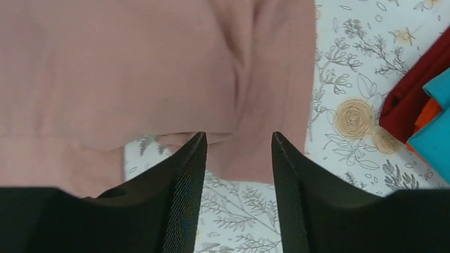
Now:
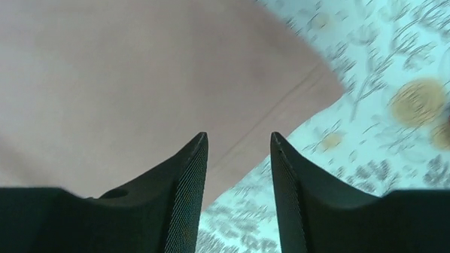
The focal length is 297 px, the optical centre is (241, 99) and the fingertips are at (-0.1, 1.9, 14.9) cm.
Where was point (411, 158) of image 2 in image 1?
[368, 166]
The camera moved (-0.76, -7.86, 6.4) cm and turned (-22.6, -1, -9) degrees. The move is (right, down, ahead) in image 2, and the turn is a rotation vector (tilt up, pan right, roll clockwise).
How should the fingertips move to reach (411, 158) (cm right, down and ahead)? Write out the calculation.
Same point in image 1: (368, 166)
Lens distortion: small
Without the rotation = (368, 166) rotated by (22.6, 1, 9) degrees = (369, 67)
Parallax in y = 67 - 158 = -91 px
Pixels from centre = 67 - 99 = -32 px
Depth = (focal length * move down - pixels from centre * move ahead) / parallax = (297 * (-7.86) - (-32) * 6.4) / (-91) = (-2334.42 - (-204.8)) / (-91) = -2129.62 / (-91) = 23.4 cm
Right of the camera ≈ 13.7 cm
Down from the camera ≈ 4.7 cm
From the fingertips = (right, down, depth) - fingertips = (13.7, 4.7, 23.4) - (-0.1, 1.9, 14.9) = (13.8, 2.8, 8.5) cm
Between the fingers? no
